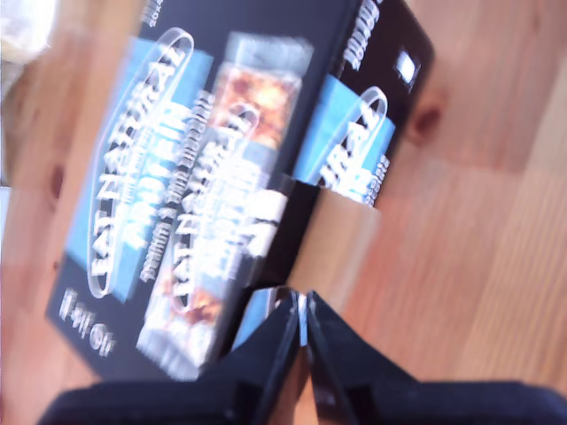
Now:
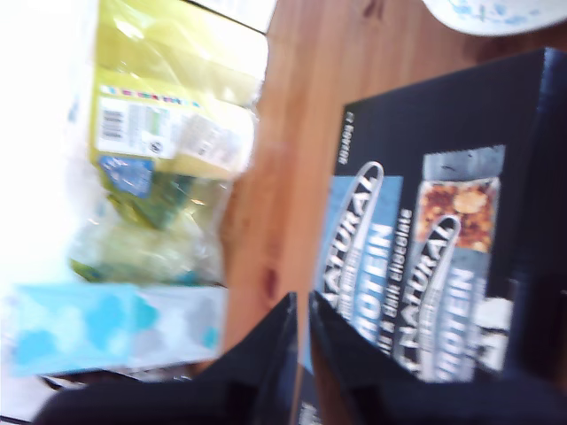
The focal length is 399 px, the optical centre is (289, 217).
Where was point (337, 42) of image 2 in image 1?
out of view
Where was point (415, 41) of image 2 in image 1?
out of view
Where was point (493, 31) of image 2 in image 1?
out of view
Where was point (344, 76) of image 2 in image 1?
out of view
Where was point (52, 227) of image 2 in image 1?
out of view
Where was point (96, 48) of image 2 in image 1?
out of view
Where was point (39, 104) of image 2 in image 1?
out of view
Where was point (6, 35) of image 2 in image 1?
out of view
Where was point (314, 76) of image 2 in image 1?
out of view
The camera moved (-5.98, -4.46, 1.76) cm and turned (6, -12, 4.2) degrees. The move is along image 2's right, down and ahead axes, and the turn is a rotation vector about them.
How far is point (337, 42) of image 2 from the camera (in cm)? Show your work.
Same point in image 1: out of view, so can't triangulate
Estimated depth ≈ 36.8 cm
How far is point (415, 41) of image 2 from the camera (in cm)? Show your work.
Same point in image 1: out of view, so can't triangulate
Estimated depth ≈ 30.7 cm
